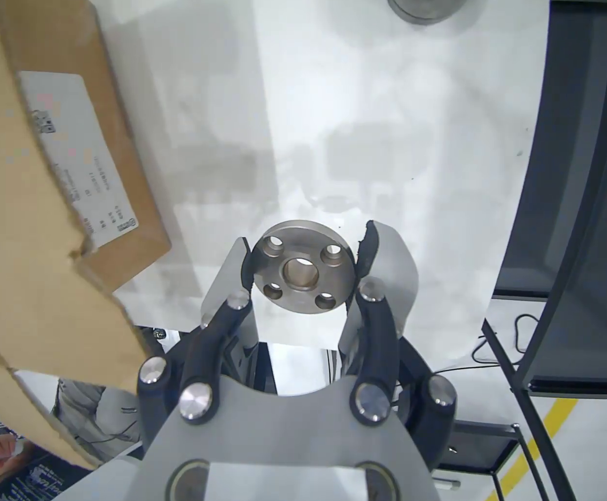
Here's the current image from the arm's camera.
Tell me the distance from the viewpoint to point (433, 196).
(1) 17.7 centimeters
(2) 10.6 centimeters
1
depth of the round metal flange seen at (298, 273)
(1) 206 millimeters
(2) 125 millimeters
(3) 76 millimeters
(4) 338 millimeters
2
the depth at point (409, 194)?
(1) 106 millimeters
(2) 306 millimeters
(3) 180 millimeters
3
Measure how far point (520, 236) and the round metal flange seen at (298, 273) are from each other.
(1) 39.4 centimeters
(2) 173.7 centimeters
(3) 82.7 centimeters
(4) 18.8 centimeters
3
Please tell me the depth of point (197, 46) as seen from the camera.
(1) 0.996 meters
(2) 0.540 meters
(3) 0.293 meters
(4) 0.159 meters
4
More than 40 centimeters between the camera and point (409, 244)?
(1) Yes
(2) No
2
